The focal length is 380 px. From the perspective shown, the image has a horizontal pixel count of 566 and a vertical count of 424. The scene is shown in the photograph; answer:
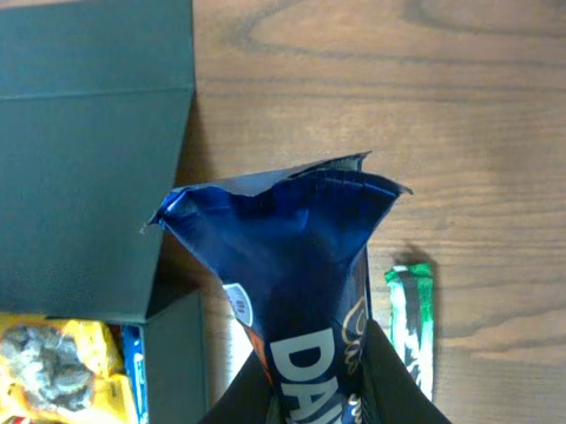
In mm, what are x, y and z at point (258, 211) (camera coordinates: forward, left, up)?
(66, 4, 0)

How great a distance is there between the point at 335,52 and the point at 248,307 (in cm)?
26.0

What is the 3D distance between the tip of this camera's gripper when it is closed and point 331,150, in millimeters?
214

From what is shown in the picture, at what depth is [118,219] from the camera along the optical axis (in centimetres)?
28.8

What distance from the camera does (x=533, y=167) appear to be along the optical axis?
0.831ft

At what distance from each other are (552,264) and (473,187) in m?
0.078

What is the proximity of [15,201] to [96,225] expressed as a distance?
82mm

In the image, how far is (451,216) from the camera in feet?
0.894

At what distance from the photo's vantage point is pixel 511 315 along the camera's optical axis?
268 mm

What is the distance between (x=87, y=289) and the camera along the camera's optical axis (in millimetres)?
275

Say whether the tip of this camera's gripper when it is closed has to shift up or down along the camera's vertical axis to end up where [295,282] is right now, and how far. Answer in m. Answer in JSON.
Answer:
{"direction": "up", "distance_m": 0.023}

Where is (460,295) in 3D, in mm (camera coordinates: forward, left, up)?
(277, -134, -63)

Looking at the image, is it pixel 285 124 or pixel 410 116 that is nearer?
pixel 410 116

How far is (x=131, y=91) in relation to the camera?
1.077ft

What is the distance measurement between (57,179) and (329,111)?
221mm

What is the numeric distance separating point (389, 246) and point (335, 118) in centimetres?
10.6

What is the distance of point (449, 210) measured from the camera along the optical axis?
27.2 cm

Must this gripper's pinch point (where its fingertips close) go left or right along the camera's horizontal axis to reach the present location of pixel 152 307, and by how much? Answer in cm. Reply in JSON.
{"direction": "left", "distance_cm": 10.0}

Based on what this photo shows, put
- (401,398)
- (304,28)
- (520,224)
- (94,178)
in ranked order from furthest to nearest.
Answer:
(94,178) → (304,28) → (520,224) → (401,398)

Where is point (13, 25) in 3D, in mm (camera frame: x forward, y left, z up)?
(353, 234, 164)

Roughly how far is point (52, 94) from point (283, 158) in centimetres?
21.6

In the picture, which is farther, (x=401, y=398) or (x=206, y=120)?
(x=206, y=120)

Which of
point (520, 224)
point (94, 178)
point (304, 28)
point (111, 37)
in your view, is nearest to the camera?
point (520, 224)

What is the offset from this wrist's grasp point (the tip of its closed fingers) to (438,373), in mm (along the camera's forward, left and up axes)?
(193, -113, -92)

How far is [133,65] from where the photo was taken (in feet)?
1.070

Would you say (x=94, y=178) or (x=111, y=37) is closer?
(x=94, y=178)

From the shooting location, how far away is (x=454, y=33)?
25.8 centimetres
